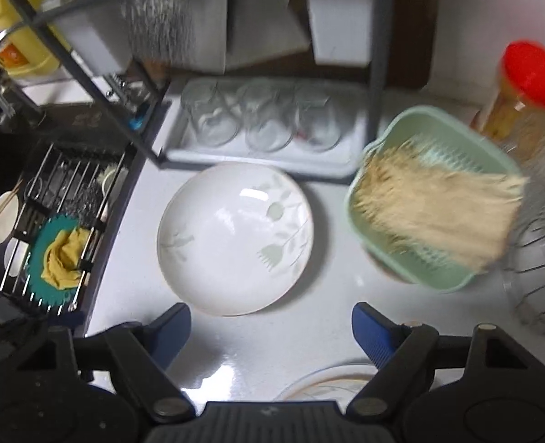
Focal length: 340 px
camera-to-point (358, 362) distance - 328 mm.
3D distance between point (462, 182) and point (358, 362) - 211 mm.
measured depth of point (307, 361) - 337 mm.
deeper of point (462, 182) and point (185, 157) - Point (185, 157).
dist point (525, 224) to point (421, 193) - 215 mm.
point (525, 224) range from camera - 340 mm.
distance between point (293, 4) and point (307, 361) - 339 mm.
